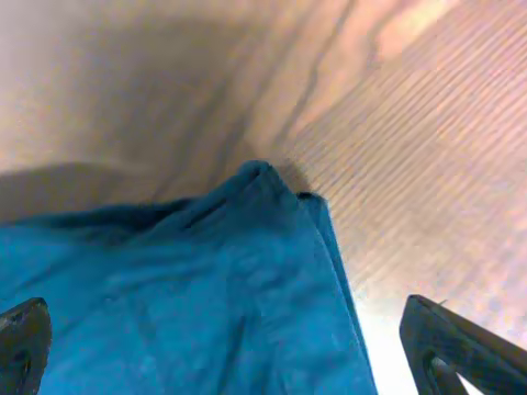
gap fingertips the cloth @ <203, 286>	0.11 m.
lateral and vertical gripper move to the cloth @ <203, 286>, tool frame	Left: 0.01 m, down: 0.06 m.
